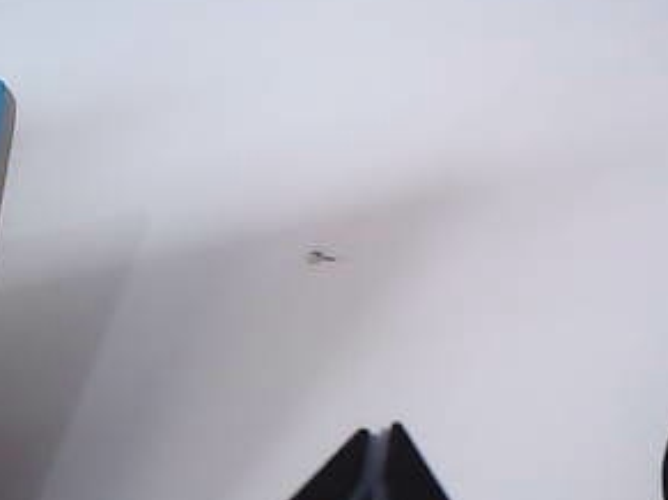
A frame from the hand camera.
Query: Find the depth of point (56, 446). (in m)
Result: 0.254
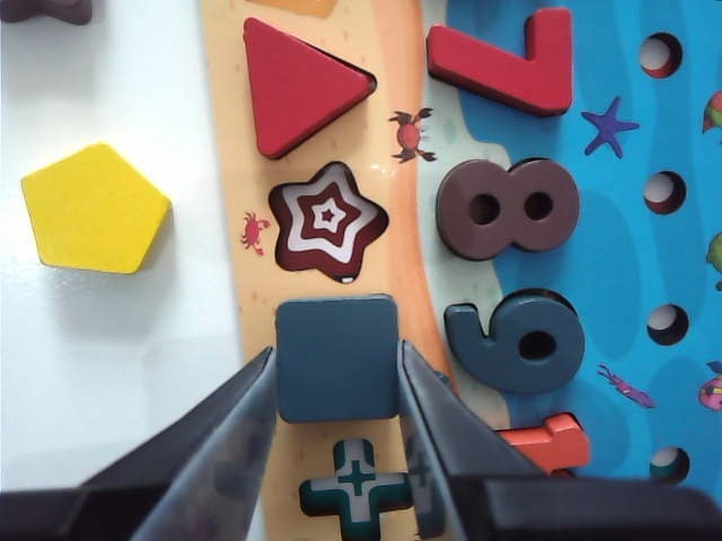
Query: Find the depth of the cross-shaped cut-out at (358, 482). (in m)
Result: 0.158
